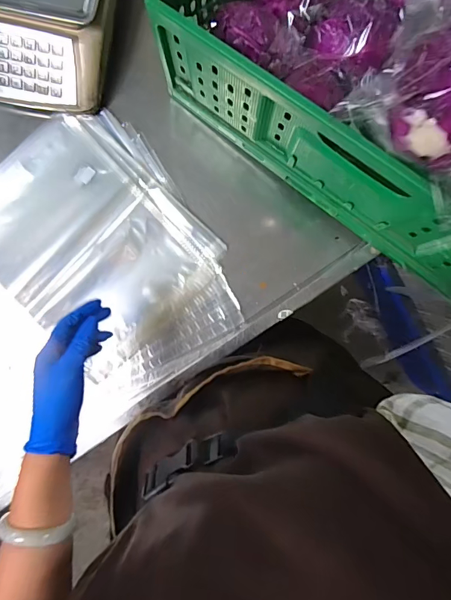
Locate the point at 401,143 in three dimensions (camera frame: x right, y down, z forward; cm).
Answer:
(14.6, -13.3, 34.3)

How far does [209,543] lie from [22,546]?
0.24 m

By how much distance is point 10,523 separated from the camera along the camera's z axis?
38.1 centimetres

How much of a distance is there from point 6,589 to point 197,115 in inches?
23.73

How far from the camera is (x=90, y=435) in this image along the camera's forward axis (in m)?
0.60

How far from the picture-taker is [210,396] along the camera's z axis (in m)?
0.45

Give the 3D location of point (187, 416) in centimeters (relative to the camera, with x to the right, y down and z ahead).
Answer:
(-4.2, 11.6, 43.6)

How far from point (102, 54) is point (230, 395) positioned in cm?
50.2

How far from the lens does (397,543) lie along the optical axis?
200 mm

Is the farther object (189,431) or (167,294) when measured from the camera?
(167,294)

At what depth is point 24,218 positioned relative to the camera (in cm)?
59.4

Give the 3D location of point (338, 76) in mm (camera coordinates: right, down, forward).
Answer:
(142, -286, 500)

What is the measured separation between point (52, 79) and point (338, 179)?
43.5cm

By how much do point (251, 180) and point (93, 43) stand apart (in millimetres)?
340

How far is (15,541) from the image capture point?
0.38 meters

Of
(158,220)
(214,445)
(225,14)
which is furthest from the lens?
(158,220)

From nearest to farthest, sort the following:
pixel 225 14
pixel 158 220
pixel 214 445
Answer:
pixel 214 445 → pixel 225 14 → pixel 158 220

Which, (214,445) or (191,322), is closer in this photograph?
(214,445)

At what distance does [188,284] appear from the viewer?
2.038 feet

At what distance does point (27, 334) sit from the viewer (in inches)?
23.65

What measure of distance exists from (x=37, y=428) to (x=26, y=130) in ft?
1.48

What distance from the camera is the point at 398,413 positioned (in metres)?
0.32
